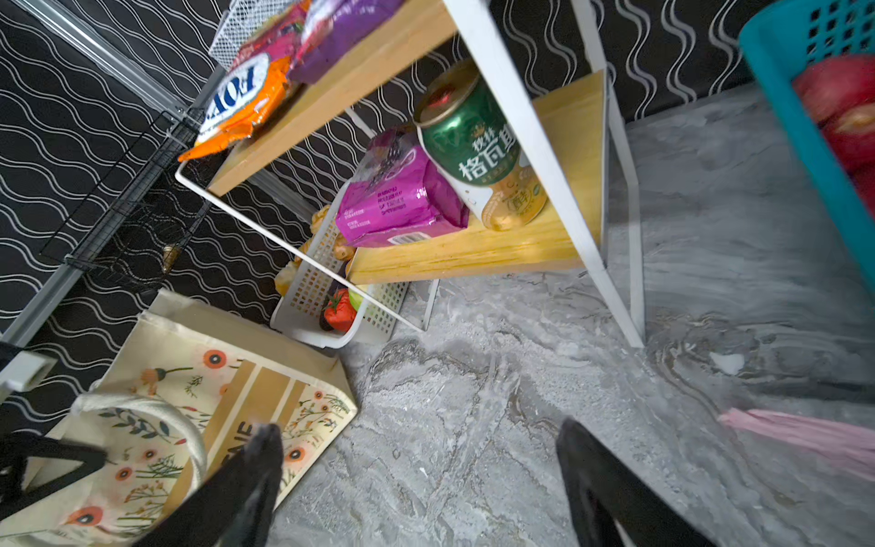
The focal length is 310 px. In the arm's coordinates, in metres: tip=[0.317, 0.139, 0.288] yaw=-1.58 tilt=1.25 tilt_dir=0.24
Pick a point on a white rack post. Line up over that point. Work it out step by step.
White rack post: pixel (524, 126)
Where the gripper would land: (606, 505)
Error right in the picture ≈ 0.061 m (measured in the arm's xy plane; from this camera angle, the point appears left of the landing spot)
Error up in the picture ≈ 0.111 m
Picture right, in the arm's axes = (cos(yaw), sin(yaw)) = (cos(-1.58), sin(-1.58)) = (-0.009, -1.000)
Picture up, in the arm's axes = (-sin(yaw), cos(yaw)) = (1.000, -0.009)
Move = error right × picture right + error up × picture up = 0.061 × (-0.009, -1.000) + 0.111 × (1.000, -0.009) = (0.110, -0.062) m
New position = tip + move = (0.317, 0.139) + (0.110, -0.062) = (0.427, 0.077) m
Distance to move = √(0.110² + (-0.062)²) = 0.126 m
Lined up before the move (within 0.02 m)? 0.126 ≥ 0.02, so no
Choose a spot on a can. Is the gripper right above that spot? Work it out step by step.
Can: pixel (466, 135)
Where the gripper would land: (606, 505)
Error right in the picture ≈ 0.029 m (measured in the arm's xy plane; from this camera angle, the point appears left of the landing spot)
Error up in the picture ≈ 0.162 m
Picture right, in the arm's axes = (cos(yaw), sin(yaw)) = (cos(-1.58), sin(-1.58)) = (-0.009, -1.000)
Picture up, in the arm's axes = (-sin(yaw), cos(yaw)) = (1.000, -0.009)
Move = error right × picture right + error up × picture up = 0.029 × (-0.009, -1.000) + 0.162 × (1.000, -0.009) = (0.162, -0.030) m
New position = tip + move = (0.317, 0.139) + (0.162, -0.030) = (0.479, 0.109) m
Distance to move = √(0.162² + (-0.030)²) = 0.165 m
Lined up (within 0.02 m)? 0.165 ≥ 0.02, so no
